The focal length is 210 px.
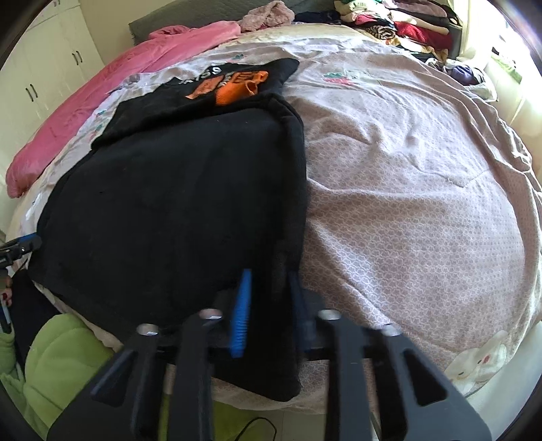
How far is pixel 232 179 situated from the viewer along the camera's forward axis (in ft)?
0.498

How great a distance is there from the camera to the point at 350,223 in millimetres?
121

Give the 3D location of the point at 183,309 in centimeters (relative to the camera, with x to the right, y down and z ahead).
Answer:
(-5.5, 5.5, 11.7)

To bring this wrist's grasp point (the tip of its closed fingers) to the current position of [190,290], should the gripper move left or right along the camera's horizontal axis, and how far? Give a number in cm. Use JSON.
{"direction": "left", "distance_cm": 5.1}

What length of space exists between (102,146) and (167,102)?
0.148m

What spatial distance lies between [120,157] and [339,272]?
0.277 m

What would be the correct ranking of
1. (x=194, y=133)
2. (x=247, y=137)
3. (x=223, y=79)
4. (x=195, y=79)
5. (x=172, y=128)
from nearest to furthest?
(x=247, y=137) → (x=194, y=133) → (x=172, y=128) → (x=223, y=79) → (x=195, y=79)

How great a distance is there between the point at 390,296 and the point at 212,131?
208mm

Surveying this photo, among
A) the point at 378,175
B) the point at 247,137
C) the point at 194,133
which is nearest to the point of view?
the point at 378,175

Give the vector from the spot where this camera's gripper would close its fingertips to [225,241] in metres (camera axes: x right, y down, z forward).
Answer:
(-0.029, -0.025, 0.002)

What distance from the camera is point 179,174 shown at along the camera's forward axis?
0.551ft

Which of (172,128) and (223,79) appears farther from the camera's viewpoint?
(223,79)

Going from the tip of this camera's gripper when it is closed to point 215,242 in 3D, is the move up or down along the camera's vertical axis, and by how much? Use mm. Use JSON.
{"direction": "up", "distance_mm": 24}

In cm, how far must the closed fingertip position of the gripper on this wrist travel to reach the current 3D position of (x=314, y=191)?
6.5

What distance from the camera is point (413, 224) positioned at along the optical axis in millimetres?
108

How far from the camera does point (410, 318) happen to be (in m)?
0.089

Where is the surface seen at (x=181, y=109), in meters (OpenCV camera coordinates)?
(-0.118, -0.151, 0.229)

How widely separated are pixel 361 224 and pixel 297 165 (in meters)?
0.058

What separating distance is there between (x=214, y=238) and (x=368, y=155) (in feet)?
0.426

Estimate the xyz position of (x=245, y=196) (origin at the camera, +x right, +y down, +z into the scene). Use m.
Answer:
(-0.017, -0.018, 0.142)

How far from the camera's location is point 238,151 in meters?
0.165

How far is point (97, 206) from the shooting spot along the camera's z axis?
17.8cm

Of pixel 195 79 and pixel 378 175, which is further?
pixel 195 79

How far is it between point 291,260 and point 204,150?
0.425 ft

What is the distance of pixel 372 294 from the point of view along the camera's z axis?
9.9 centimetres

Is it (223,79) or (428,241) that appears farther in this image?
(223,79)

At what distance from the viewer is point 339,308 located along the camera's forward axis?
0.103 metres
